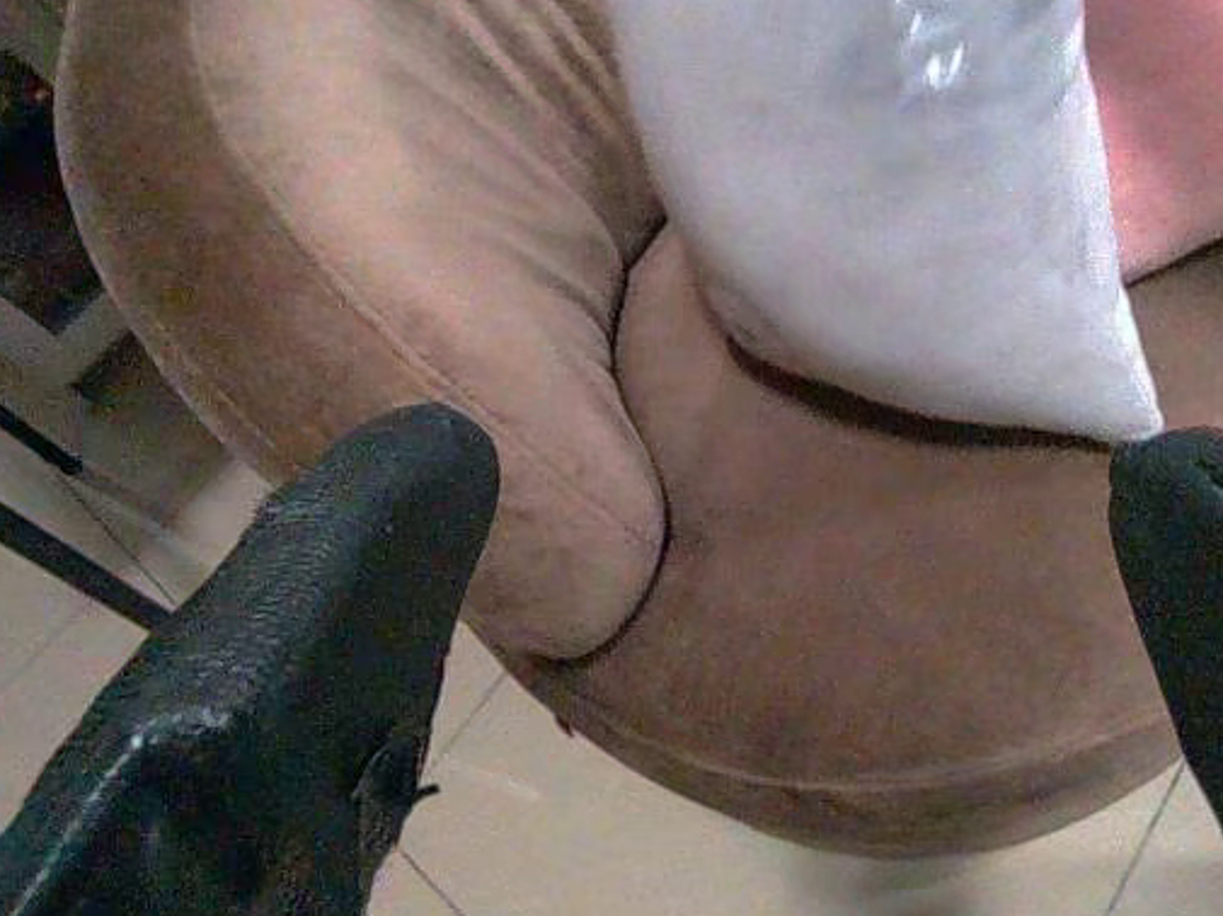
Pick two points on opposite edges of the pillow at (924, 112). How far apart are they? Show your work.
True size ≈ 18.1 cm
Opposite edges: (644, 143), (1092, 95)
Size in the image = sqrt((1092 - 644)^2 + (143 - 95)^2) = 451 px
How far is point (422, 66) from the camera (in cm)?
54.0
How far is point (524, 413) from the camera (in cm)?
45.2
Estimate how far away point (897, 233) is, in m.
0.402
